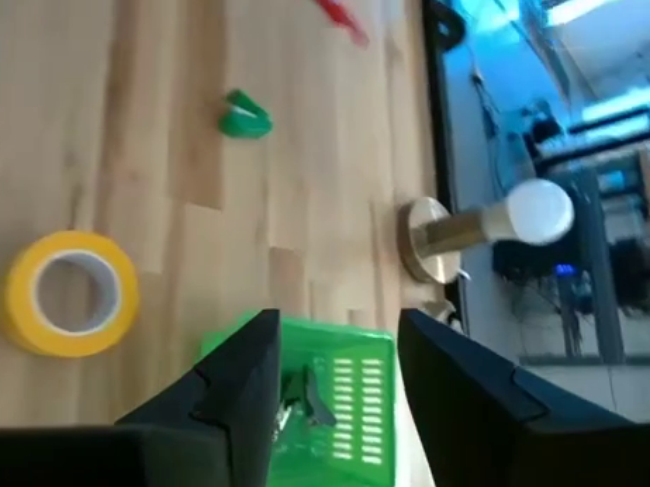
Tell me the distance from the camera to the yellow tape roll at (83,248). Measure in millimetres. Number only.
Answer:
228
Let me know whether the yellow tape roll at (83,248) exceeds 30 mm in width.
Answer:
Yes
